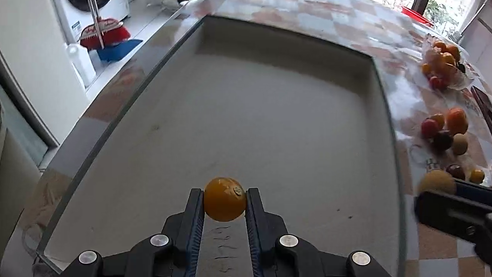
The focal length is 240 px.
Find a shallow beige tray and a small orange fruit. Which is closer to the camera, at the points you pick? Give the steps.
Shallow beige tray: pixel (382, 87), depth ≈ 19.3 cm
Small orange fruit: pixel (225, 199), depth ≈ 11.1 cm
Depths: 11.1 < 19.3
Closer: small orange fruit
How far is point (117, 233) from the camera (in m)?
0.138
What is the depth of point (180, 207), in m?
0.153
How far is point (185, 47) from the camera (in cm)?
24.0
